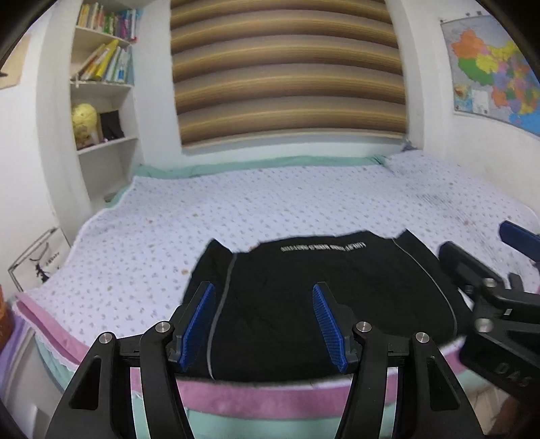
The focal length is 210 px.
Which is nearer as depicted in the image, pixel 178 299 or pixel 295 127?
pixel 178 299

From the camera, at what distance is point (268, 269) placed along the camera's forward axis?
17.62 inches

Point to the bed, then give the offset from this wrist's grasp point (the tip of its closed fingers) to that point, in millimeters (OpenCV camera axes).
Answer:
(270,203), offset (12, -131, 667)

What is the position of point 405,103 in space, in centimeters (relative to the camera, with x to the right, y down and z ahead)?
(85.9, -77.4, 89.7)

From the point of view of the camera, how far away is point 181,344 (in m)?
0.072

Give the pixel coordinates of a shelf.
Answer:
(105, 84)

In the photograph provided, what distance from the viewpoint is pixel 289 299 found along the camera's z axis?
0.369 m

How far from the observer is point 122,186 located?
1.162m

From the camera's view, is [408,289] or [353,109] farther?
[353,109]

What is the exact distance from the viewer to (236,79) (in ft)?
2.973

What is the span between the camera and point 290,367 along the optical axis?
0.244 m

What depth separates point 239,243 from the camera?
60.3 cm

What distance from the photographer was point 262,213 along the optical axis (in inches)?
29.08

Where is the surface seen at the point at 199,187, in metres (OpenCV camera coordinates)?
(-0.342, -0.206, 0.996)

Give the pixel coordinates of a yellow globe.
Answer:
[84,118]

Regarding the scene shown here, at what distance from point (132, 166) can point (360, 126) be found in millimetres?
1500

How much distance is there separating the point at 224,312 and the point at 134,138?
1.273 m

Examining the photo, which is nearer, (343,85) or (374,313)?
(374,313)

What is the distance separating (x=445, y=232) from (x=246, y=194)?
2.647ft

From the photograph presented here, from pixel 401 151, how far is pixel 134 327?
148.7cm

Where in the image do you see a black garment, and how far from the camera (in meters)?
(304, 303), 0.358 meters
